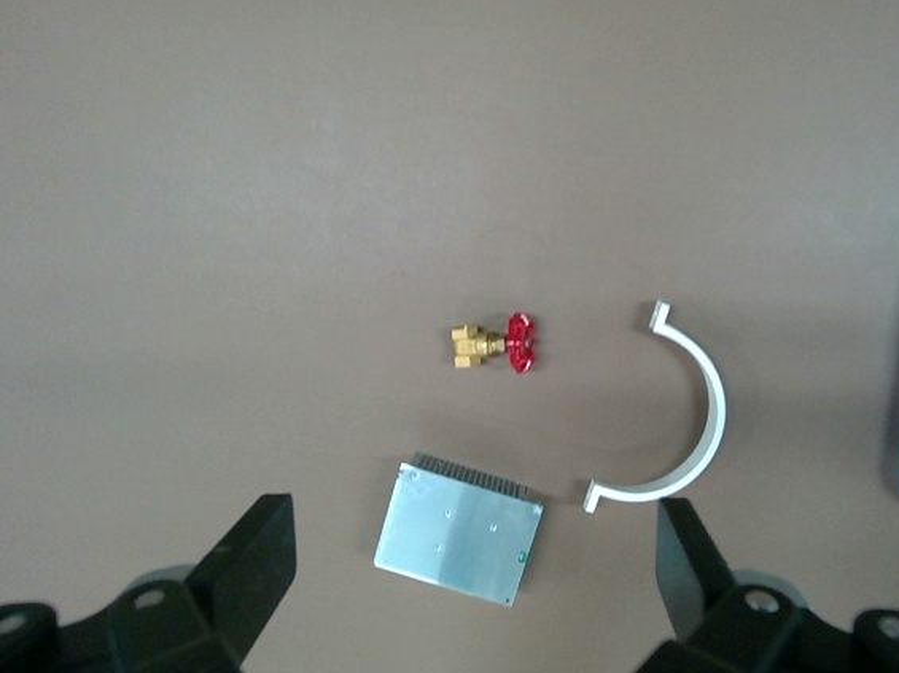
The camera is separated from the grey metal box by 540 millimetres.
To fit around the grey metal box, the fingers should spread 128 millimetres.
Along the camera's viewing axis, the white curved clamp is 547 millimetres out.
